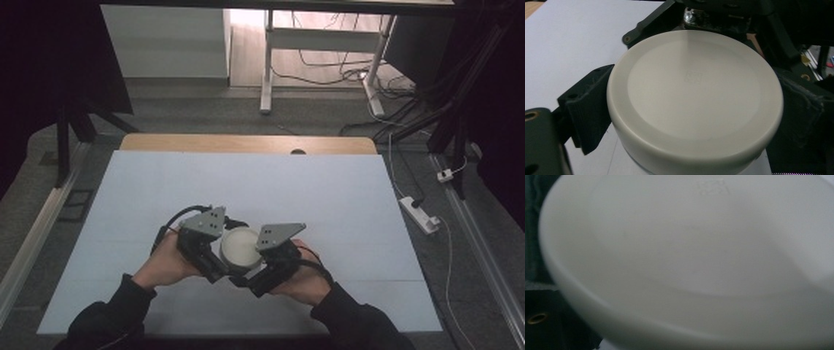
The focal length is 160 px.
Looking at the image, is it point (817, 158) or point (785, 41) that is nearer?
point (817, 158)

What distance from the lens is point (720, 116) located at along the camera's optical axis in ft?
0.219

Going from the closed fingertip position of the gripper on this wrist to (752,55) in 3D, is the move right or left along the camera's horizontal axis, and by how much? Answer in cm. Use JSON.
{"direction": "right", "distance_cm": 3.6}

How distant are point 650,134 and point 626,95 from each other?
2.2cm

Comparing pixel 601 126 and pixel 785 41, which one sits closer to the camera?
pixel 601 126

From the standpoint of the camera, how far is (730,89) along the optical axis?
0.245 ft

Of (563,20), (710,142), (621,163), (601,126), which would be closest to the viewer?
(710,142)

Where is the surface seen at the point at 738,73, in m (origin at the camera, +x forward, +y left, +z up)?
(0.081, -0.030, 0.007)

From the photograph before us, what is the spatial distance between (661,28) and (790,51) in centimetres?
9.7

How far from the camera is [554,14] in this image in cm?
39.0

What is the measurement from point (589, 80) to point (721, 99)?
0.214ft

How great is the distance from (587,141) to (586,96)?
0.071 ft

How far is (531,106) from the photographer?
0.242 metres

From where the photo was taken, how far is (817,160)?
0.071m

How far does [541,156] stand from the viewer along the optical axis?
0.161 ft

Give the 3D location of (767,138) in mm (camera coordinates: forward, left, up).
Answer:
(61, -34, -20)

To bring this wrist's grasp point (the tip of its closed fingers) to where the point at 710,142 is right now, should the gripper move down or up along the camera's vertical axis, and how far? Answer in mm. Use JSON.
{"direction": "down", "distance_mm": 25}

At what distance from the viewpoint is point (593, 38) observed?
0.344 meters

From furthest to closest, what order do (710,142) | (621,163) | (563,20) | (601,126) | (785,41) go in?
(563,20), (621,163), (785,41), (601,126), (710,142)

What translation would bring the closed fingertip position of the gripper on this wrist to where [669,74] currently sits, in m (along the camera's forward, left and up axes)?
(-0.028, 0.010, 0.002)

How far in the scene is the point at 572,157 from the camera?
0.662ft

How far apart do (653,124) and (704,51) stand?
1.97 inches

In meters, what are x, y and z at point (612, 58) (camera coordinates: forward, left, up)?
(0.309, 0.131, 0.057)

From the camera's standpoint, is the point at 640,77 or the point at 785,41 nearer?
the point at 640,77

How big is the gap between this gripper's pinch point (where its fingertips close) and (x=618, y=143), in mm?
160

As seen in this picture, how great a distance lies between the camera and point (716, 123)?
0.065 m

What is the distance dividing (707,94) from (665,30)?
3.41 inches
